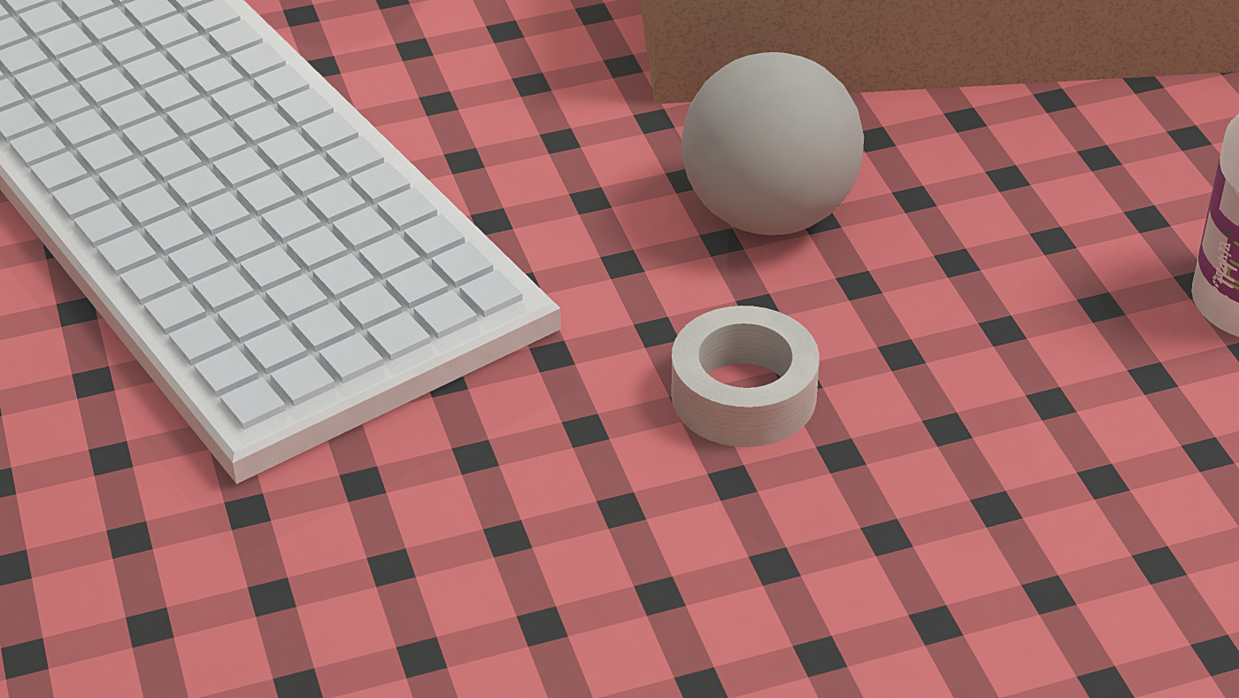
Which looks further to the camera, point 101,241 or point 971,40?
point 971,40

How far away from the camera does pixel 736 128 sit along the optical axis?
80.4 cm

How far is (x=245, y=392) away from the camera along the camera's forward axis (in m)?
0.764

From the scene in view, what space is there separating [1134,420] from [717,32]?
230 millimetres

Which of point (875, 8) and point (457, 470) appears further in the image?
point (875, 8)

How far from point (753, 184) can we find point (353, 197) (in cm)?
15.0

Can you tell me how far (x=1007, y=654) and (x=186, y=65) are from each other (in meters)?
0.409

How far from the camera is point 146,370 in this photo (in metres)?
0.793

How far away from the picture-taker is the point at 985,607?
0.715m

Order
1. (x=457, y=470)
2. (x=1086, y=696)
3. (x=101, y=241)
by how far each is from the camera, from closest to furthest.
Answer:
(x=1086, y=696), (x=457, y=470), (x=101, y=241)

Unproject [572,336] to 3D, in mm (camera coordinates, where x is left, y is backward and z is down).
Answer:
(17, -808, -5)

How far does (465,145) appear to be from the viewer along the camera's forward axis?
88.9cm

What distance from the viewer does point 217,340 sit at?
2.570 ft

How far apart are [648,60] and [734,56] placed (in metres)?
0.048

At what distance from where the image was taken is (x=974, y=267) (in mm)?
833

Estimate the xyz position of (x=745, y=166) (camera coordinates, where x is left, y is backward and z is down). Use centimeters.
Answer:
(-4.5, -80.5, -6.5)

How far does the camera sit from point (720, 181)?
0.812 m

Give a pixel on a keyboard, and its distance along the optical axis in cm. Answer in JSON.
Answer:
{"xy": [244, 223], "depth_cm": 82.9}
